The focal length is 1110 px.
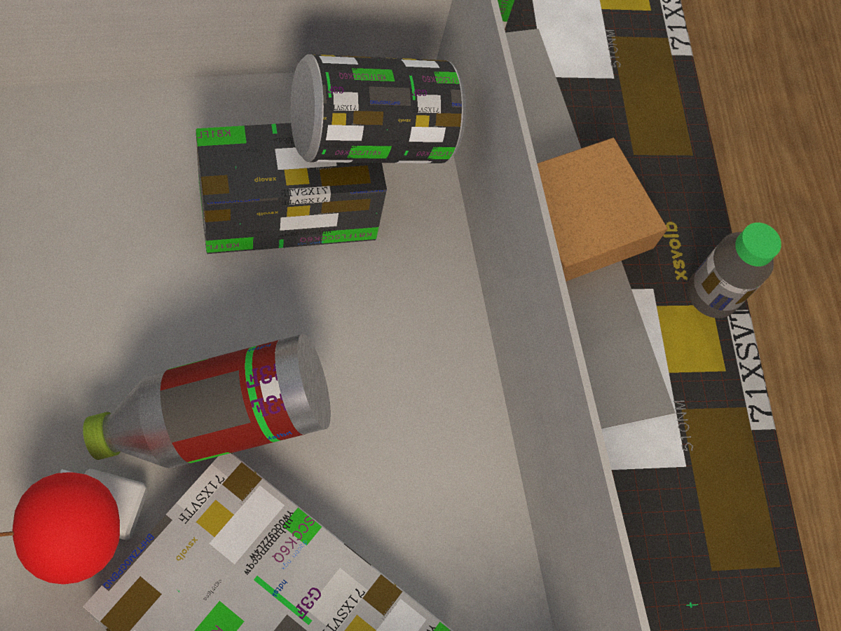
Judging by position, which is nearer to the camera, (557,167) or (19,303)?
(19,303)

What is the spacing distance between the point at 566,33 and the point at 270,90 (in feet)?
0.896

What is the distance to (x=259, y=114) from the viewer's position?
0.904 meters

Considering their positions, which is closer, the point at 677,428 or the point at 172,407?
the point at 172,407

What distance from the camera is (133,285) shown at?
0.827 meters

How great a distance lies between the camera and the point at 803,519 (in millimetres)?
1639

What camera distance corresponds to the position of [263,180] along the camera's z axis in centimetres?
79.5

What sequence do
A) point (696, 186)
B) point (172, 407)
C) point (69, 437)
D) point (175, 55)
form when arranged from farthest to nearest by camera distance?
point (696, 186), point (175, 55), point (69, 437), point (172, 407)

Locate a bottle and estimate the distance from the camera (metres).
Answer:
[734, 270], 0.836 metres

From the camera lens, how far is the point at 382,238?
875 millimetres

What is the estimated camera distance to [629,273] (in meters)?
0.901

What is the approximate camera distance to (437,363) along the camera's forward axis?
838 millimetres

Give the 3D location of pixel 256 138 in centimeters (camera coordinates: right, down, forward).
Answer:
(-11.9, -12.9, 81.0)

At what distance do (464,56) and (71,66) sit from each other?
30.6 centimetres

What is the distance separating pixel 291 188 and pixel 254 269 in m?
0.083

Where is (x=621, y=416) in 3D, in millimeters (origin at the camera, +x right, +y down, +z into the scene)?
(153, 76, 847)

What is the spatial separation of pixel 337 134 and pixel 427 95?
7.0 centimetres

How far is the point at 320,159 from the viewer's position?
0.774 meters
